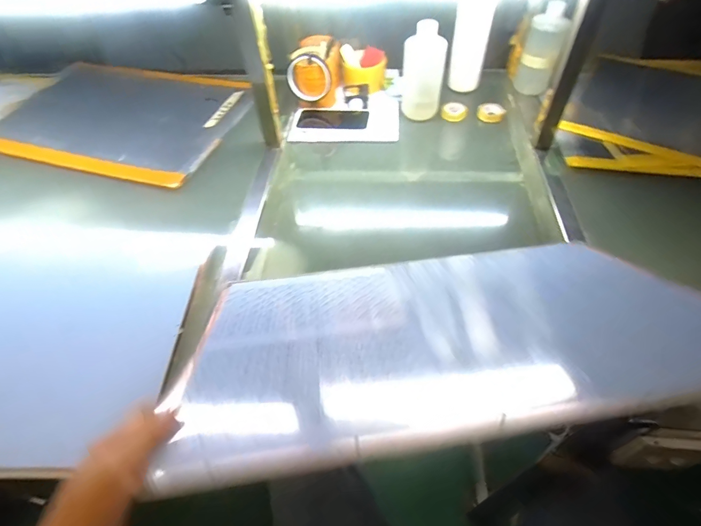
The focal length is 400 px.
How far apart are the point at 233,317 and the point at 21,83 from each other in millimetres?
924

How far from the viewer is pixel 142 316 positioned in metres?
0.82

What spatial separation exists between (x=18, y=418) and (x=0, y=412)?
1.07 inches

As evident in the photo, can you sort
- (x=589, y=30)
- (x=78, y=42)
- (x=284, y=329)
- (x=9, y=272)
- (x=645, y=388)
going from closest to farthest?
1. (x=284, y=329)
2. (x=645, y=388)
3. (x=589, y=30)
4. (x=9, y=272)
5. (x=78, y=42)

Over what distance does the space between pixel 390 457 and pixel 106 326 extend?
0.72 metres

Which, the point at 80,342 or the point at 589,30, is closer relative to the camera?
the point at 589,30

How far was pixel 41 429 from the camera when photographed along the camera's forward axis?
0.69 meters

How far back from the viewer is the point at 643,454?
1.534 feet

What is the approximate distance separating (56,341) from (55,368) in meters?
0.05

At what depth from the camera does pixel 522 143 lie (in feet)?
2.48

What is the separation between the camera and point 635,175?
707 millimetres

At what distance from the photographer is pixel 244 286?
54.3 cm

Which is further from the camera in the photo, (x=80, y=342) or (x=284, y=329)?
(x=80, y=342)

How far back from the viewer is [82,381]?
2.460 ft

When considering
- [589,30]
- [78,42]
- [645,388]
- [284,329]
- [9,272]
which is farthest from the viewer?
[78,42]

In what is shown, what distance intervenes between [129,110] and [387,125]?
22.69 inches

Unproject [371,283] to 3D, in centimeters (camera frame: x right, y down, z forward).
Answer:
(2.7, 2.7, 51.7)

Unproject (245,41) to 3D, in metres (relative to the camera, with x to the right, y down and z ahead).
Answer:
(-0.163, -0.343, 0.621)

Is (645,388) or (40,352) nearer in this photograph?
(645,388)

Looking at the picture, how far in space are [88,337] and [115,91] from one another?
22.36 inches

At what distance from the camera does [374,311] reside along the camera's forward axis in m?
0.45

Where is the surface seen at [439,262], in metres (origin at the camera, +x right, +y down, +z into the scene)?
(0.126, -0.001, 0.562)

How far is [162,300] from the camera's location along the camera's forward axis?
0.83m
